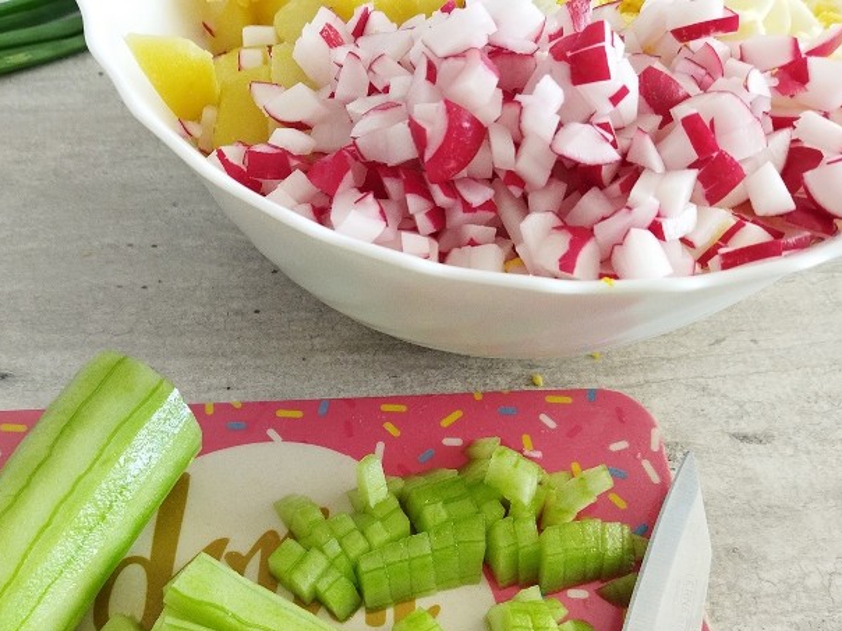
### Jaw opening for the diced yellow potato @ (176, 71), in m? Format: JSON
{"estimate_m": 0.020}

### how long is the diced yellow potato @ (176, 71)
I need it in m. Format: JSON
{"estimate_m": 0.030}

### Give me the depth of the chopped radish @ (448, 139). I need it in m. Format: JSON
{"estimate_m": 0.401}

